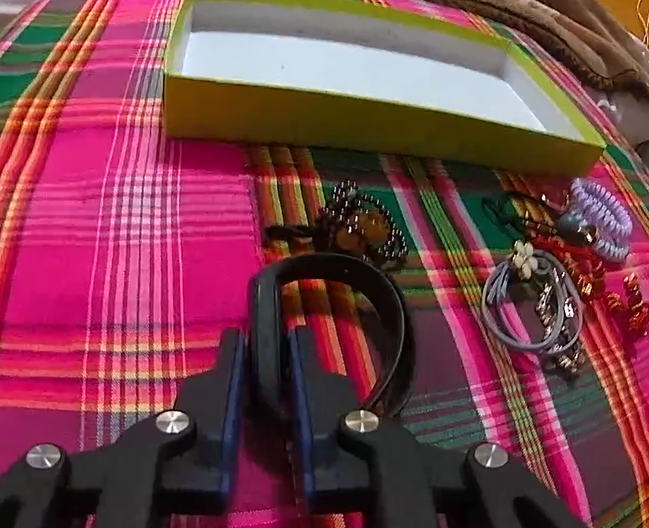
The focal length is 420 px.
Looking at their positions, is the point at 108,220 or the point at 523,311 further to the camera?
the point at 523,311

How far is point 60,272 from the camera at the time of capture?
130mm

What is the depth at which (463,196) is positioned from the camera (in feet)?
0.700

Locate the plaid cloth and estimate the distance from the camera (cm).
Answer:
[65,238], 13.9 cm

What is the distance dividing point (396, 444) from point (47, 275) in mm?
128

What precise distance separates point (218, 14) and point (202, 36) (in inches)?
1.02

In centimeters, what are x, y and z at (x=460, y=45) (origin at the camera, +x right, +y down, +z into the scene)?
(12.3, -18.1, 31.5)

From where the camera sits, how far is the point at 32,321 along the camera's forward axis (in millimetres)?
117

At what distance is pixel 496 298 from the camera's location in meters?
0.175

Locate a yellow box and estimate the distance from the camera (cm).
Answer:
(375, 128), 19.9 cm

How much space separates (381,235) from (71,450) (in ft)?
0.437

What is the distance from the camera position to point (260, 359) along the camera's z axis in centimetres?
11.8

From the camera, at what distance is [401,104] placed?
188 millimetres

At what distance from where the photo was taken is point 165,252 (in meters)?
0.149

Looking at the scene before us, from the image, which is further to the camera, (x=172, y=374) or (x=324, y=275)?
(x=324, y=275)

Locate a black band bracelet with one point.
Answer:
(344,290)

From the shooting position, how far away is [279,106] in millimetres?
180

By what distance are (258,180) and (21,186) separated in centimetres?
10.7

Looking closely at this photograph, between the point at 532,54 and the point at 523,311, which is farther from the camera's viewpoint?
the point at 532,54

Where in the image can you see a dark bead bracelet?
(364, 224)

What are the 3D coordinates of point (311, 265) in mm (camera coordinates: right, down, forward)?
(-4, 0, 143)
